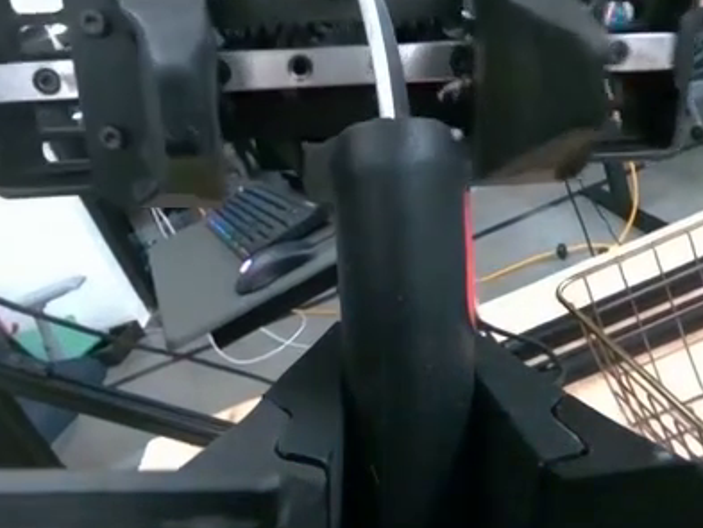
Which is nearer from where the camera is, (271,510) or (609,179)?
(271,510)

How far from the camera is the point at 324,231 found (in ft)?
3.01

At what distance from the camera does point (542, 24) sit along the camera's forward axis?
0.364ft

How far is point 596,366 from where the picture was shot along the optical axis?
20.22 inches

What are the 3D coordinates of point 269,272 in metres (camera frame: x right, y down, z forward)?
(-0.120, 0.012, 0.844)

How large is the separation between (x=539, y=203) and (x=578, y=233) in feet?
1.58

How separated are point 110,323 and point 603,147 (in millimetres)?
3729

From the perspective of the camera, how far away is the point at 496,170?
12.7 centimetres

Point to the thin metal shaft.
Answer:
(371,18)

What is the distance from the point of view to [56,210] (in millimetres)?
3359

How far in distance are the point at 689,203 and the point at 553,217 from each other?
0.57m

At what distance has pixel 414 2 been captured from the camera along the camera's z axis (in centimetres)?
14.4

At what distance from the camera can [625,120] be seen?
0.542 ft

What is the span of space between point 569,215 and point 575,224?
12.0cm

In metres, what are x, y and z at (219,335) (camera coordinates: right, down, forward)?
(-0.189, 0.101, 0.825)

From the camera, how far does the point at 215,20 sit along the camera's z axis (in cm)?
15.2

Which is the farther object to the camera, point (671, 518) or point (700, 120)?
point (700, 120)

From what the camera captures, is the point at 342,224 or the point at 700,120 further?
the point at 700,120
